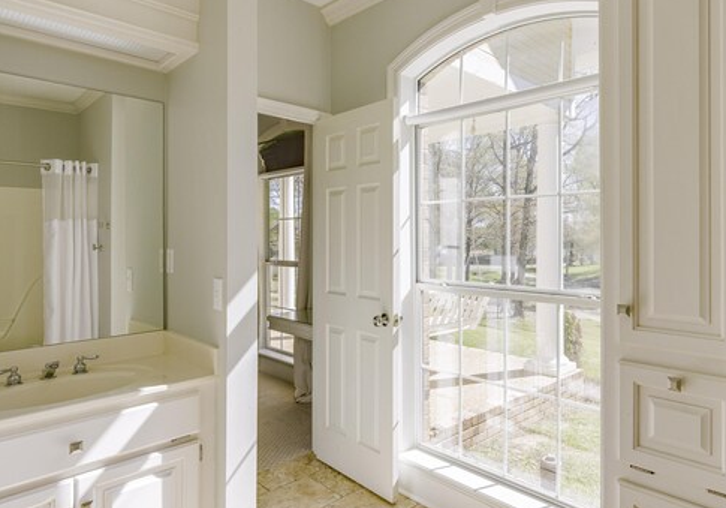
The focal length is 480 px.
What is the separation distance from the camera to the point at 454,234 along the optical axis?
264 centimetres

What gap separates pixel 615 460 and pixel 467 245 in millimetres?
1475

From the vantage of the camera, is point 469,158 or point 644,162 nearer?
point 644,162

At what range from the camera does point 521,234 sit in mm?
2290

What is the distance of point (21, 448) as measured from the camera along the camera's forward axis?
1594mm

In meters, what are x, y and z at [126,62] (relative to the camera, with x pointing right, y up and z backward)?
(-1.10, 0.90, -2.41)

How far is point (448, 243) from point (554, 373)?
91cm

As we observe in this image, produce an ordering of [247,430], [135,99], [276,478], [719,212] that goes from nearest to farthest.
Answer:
[719,212]
[247,430]
[135,99]
[276,478]

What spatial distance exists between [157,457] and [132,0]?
185 centimetres

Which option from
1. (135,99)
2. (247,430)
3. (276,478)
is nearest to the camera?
(247,430)

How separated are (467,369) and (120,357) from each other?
1.73 metres

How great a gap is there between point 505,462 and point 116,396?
5.92ft

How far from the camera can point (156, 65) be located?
8.15 ft

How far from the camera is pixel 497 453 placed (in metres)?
2.40

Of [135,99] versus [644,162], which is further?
[135,99]

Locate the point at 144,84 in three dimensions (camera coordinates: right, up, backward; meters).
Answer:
(-1.06, 0.82, -2.49)

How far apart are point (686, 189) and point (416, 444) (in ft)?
7.08

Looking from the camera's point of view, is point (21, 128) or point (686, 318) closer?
point (686, 318)

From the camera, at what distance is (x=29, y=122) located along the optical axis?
218 centimetres

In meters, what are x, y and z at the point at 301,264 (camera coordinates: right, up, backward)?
(-0.55, -0.10, -4.42)

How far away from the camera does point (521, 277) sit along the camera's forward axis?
2.29m

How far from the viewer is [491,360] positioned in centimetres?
243

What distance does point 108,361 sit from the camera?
7.55ft
